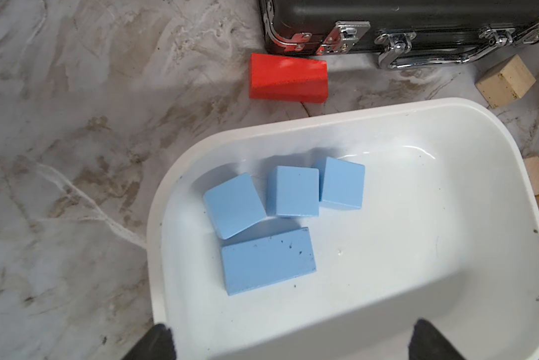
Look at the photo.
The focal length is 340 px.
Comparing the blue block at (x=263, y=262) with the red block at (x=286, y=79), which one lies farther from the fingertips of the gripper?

the red block

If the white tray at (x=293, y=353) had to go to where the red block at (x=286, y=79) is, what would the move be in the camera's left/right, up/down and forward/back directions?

5 millimetres left; 176 millimetres up; 25 millimetres forward

